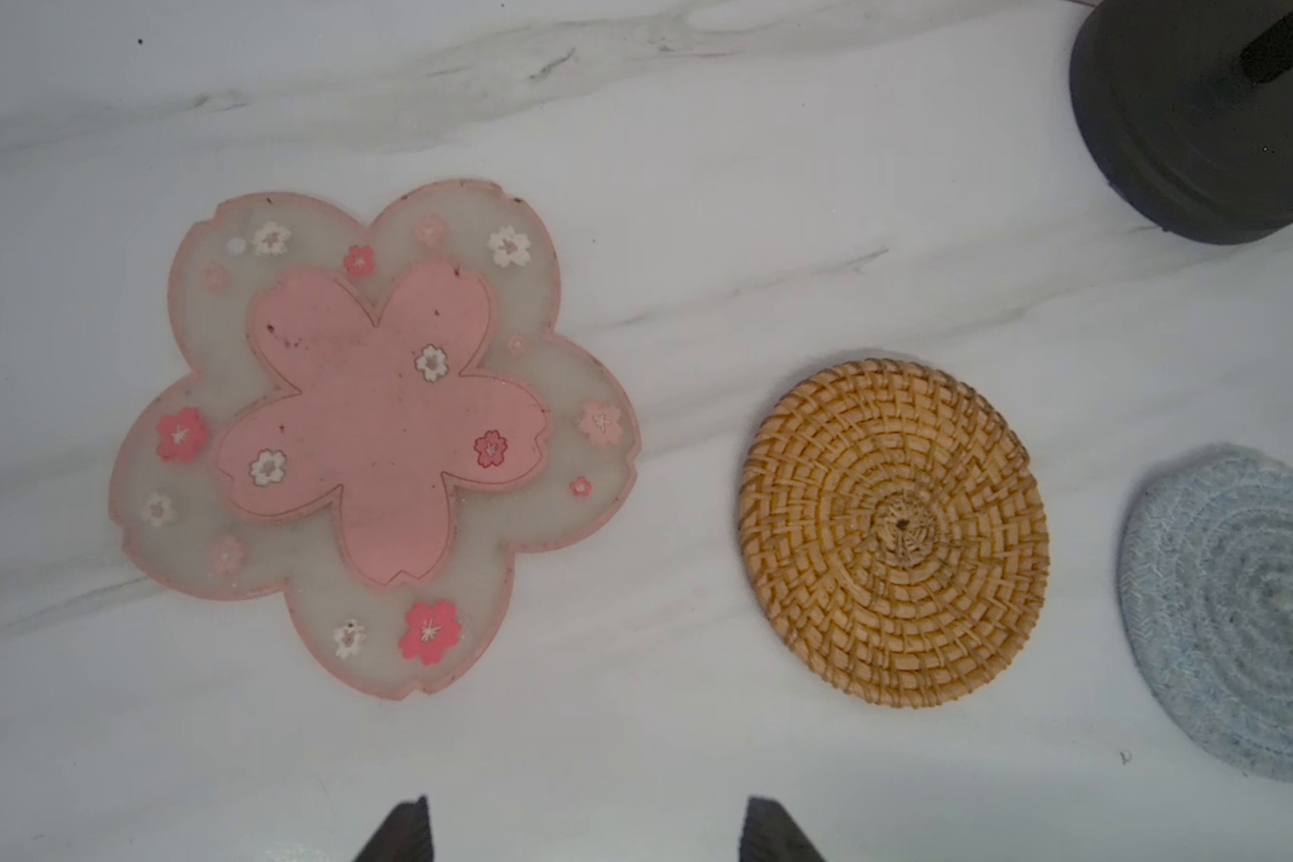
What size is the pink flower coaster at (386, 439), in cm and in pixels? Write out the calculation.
Real size ≈ 14.7 cm
Edge pixels: (169, 297), (595, 529)
Apparent size = √((595 − 169)² + (529 − 297)²) = 485 px
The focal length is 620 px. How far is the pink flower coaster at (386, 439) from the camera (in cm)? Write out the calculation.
Distance = focal length × real size ÷ apparent size = 620 × 14.7 ÷ 485 = 18.8 cm
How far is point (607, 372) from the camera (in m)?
0.205
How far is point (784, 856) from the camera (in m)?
0.079
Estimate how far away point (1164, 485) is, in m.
0.221
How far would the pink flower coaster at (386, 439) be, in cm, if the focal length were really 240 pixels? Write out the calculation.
Distance = focal length × real size ÷ apparent size = 240 × 14.7 ÷ 485 = 7.3 cm
